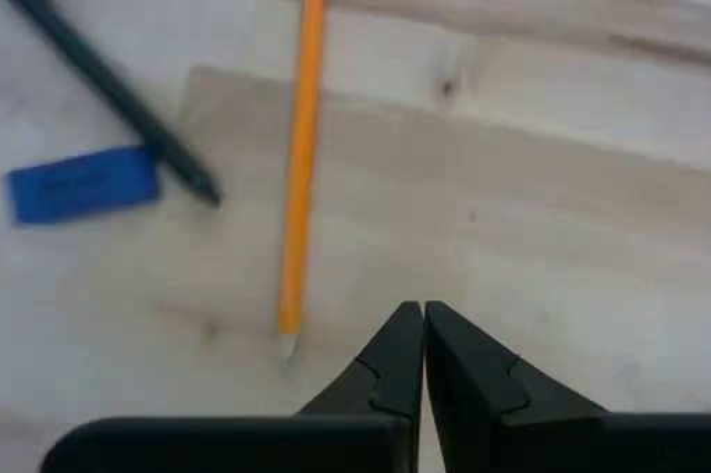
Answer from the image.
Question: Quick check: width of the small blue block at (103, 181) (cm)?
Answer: 2.0 cm

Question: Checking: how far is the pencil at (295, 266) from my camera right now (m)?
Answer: 0.161 m

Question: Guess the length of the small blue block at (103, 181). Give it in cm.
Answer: 5.0 cm

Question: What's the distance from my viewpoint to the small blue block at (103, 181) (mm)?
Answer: 158 mm

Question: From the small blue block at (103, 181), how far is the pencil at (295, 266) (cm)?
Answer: 7.4 cm

